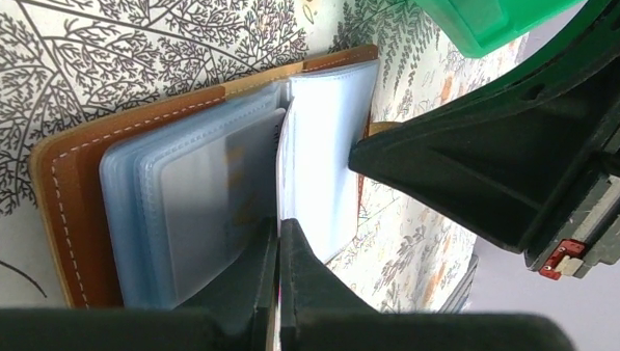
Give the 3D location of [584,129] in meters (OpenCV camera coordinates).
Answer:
(0.095, -0.016, 0.158)

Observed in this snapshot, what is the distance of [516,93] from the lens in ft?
0.55

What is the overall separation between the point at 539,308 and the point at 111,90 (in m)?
0.78

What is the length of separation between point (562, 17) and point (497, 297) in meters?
0.44

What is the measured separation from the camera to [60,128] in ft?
0.30

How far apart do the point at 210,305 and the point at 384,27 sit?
178 mm

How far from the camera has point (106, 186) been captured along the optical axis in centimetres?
9.7

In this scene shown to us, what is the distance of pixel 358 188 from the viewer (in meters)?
0.23

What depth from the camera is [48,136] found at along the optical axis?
9.0 cm

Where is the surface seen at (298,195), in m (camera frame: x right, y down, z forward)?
(-0.005, 0.008, 0.178)

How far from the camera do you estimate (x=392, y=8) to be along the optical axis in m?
0.22

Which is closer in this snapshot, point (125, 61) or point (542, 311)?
point (125, 61)

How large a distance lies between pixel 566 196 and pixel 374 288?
17.1 cm

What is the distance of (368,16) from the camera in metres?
0.20

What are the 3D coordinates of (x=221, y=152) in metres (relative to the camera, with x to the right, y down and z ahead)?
(-0.025, -0.007, 0.124)

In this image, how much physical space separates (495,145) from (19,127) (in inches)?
6.29

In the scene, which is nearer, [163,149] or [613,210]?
[163,149]

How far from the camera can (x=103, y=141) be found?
0.322 ft

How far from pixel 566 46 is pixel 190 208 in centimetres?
14.8

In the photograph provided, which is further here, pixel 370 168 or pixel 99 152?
pixel 370 168

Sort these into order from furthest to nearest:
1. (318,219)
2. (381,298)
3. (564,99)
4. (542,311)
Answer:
(542,311) > (381,298) > (318,219) > (564,99)

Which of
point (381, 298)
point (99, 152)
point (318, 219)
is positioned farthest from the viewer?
point (381, 298)

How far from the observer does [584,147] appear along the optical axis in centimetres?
15.7
